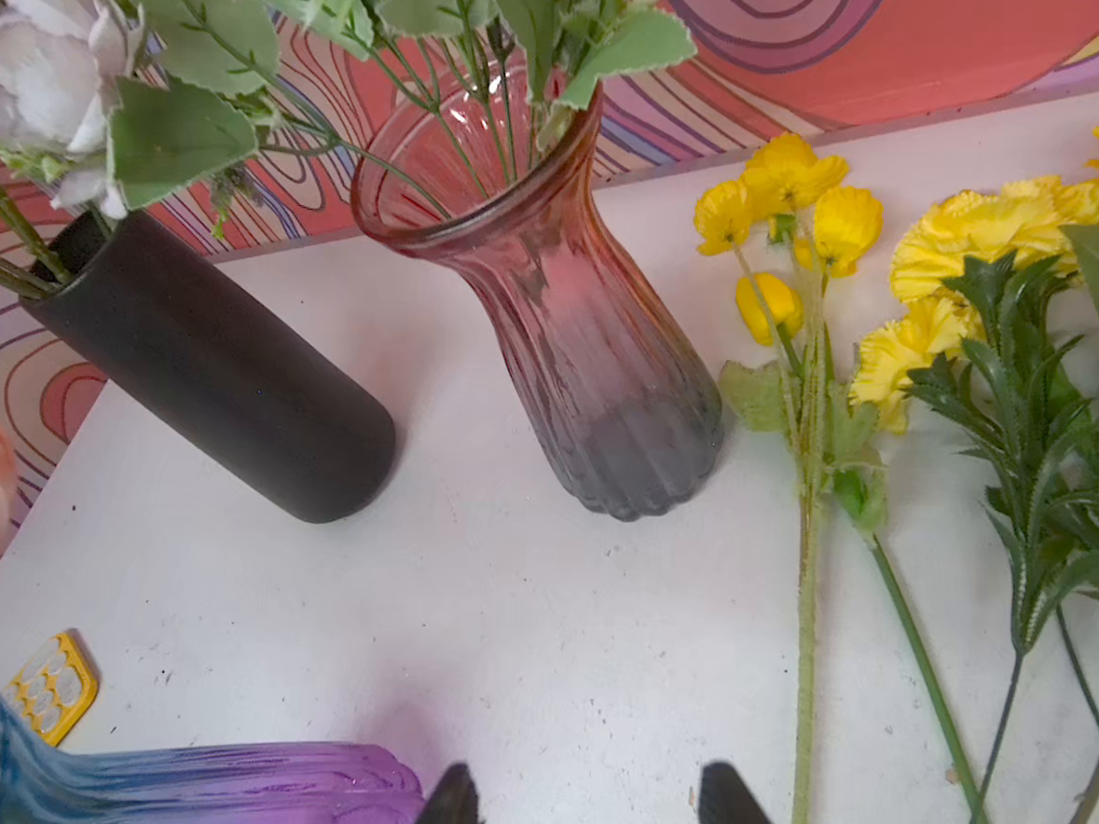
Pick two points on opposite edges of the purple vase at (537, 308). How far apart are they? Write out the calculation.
True size ≈ 21.1 cm
Opposite edges: (454, 95), (620, 518)
Size in the image = √((620 - 454)² + (518 - 95)²) = 454 px
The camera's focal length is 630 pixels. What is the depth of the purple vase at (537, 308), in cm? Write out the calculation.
Depth = focal length × true size / size in the image = 630 × 21.1 / 454 = 29.3 cm
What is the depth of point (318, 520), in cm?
46.0
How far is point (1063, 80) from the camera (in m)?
0.422
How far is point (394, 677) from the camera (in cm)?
38.2
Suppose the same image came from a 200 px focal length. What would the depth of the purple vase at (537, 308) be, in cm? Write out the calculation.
Depth = focal length × true size / size in the image = 200 × 21.1 / 454 = 9.3 cm
